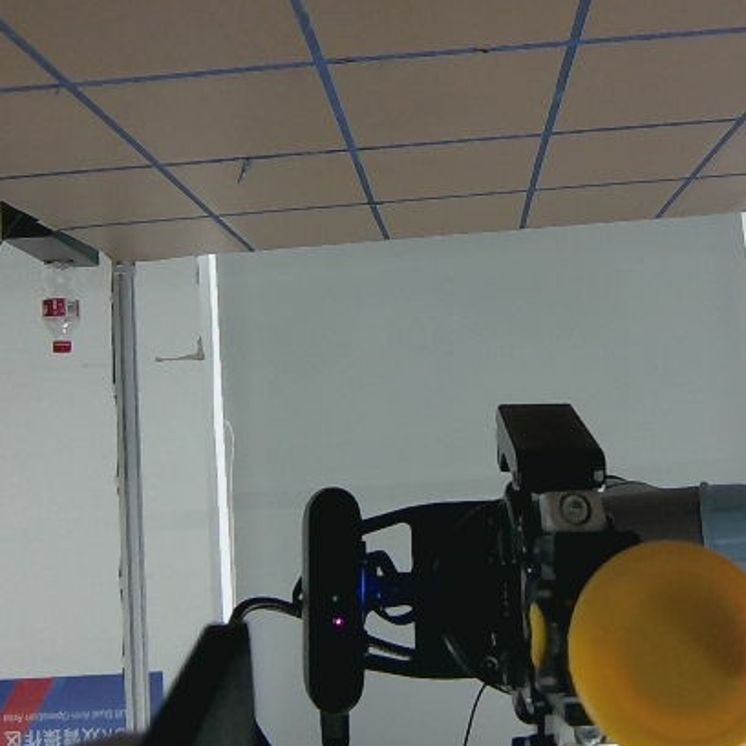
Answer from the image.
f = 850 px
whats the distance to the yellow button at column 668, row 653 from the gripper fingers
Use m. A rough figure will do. 0.03 metres.
